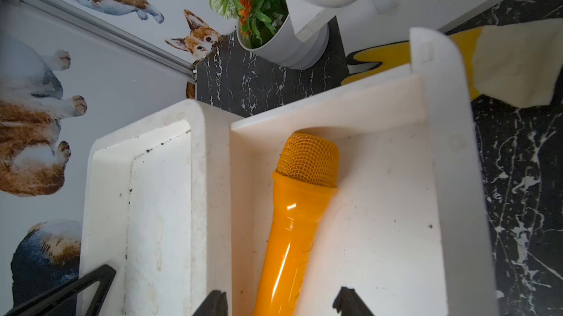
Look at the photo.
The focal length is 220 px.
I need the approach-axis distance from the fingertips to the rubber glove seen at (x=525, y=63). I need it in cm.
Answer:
17.3 centimeters
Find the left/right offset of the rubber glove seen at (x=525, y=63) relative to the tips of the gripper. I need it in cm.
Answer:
right 23.0 centimeters
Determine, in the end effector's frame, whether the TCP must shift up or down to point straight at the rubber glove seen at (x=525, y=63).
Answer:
up
